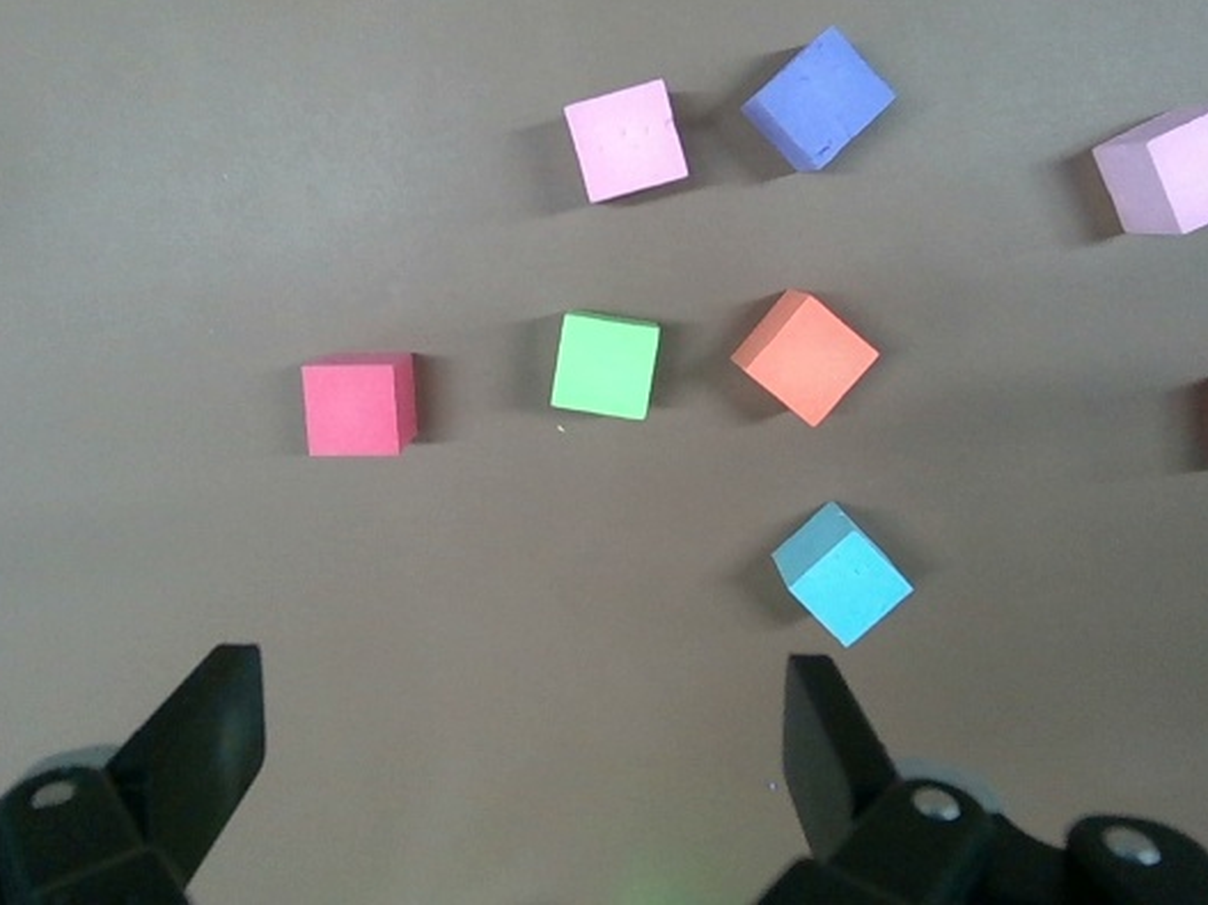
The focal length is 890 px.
Q: To nest the deep pink block at column 358, row 395 onto the orange block at column 808, row 356, which horizontal direction must the deep pink block at column 358, row 395 move as the camera sees it: right or left?
Options: left | right
A: right
Q: With left and right reversed by mistake, which of the orange block at column 808, row 356 or the green cube at column 608, row 353 would be picked as 'the one on the right'?
Options: the orange block | the green cube
A: the green cube
Q: Is it true that the light blue cube at column 837, row 571 is anywhere but the left half of the image?
Options: yes | no
A: yes
Q: In photo terms, if a rope tied to the light blue cube at column 837, row 571 is pulled leftwards, does the light blue cube at column 837, row 571 move away from the centre or toward the centre?
Options: away from the centre | toward the centre
A: toward the centre
Q: To help someone find the deep pink block at column 358, row 395, should I tell them to look right of the green cube at column 608, row 353 in the image?
Options: yes | no
A: no
Q: If y increases upward from the bottom of the image, is the y of the green cube at column 608, row 353 minus the y of the light blue cube at column 837, row 571 positive or negative?
Options: negative | positive
A: positive
